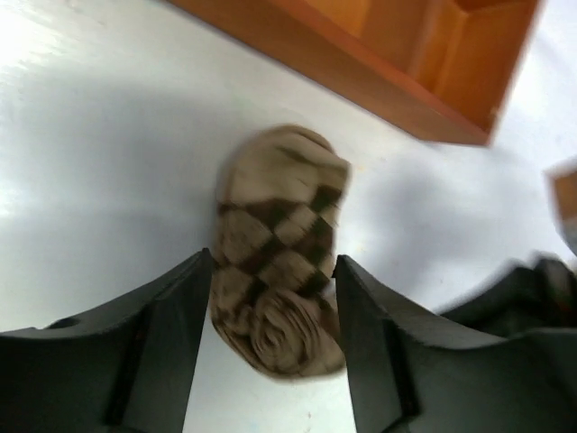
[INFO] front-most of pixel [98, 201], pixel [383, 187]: pixel [98, 201]
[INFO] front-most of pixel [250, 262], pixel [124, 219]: pixel [124, 219]
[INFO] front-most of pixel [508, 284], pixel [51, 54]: pixel [51, 54]
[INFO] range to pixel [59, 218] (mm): 142
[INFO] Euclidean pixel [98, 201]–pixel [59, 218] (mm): 16
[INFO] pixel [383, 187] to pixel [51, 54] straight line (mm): 195
